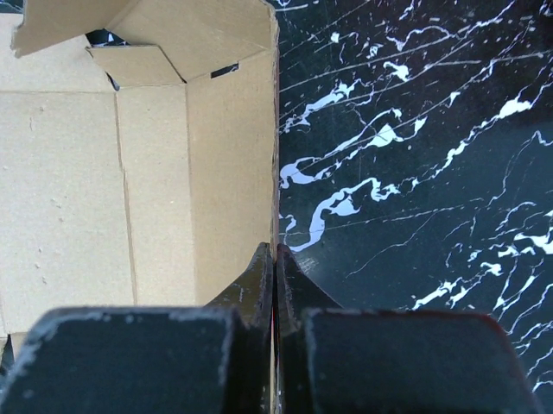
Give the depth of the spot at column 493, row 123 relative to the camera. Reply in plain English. About 267 millimeters.
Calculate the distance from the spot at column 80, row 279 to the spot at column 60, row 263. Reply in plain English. I'd say 17 millimeters.
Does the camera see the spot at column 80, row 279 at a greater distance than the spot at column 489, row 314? no
